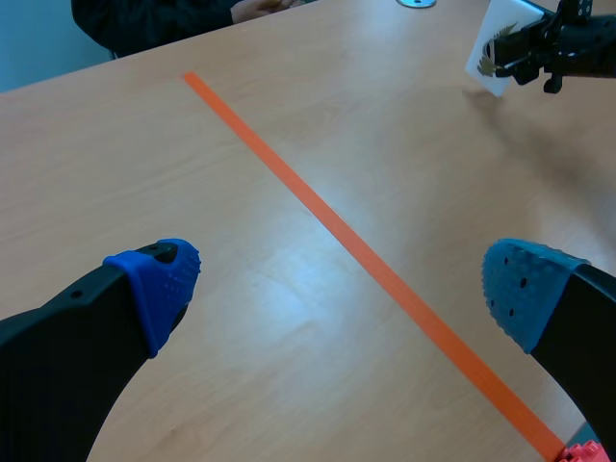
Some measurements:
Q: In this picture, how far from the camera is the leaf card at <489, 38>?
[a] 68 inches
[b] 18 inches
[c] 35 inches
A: b
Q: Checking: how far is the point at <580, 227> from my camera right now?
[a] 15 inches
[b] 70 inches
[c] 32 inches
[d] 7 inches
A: a
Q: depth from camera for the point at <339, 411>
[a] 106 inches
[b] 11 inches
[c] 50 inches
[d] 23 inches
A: b
